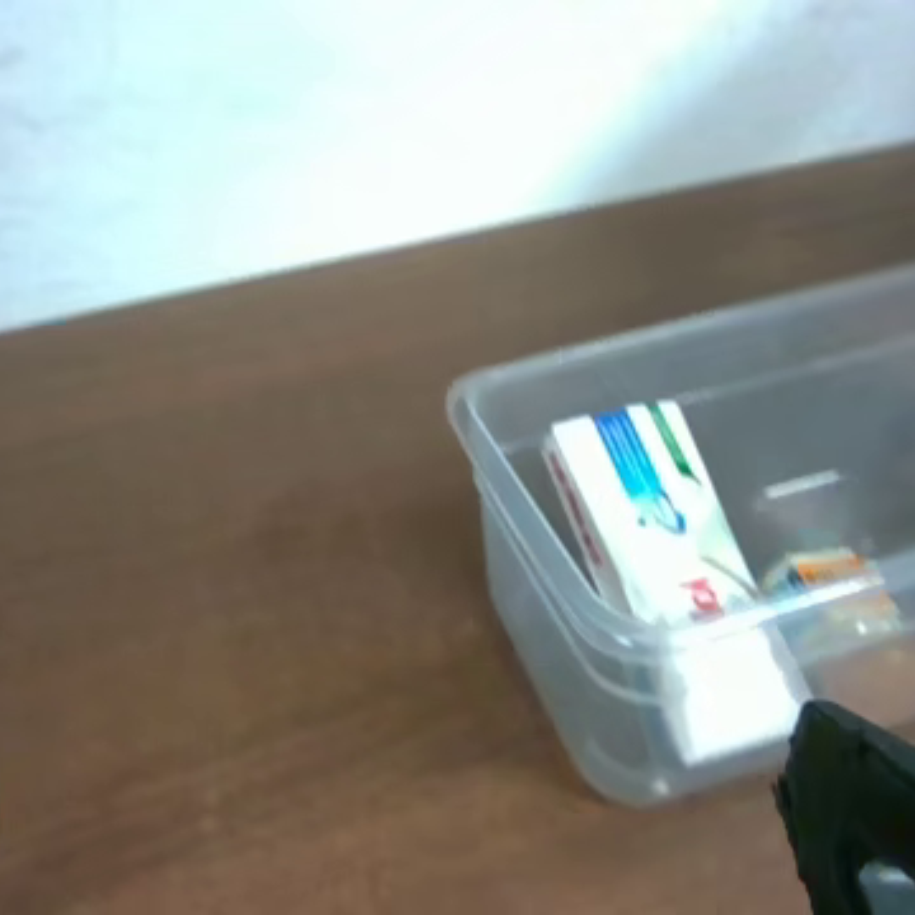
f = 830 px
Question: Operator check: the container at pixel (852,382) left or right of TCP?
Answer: right

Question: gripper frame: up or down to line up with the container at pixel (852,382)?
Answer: down

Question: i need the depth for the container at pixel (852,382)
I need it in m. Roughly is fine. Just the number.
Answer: 0.35

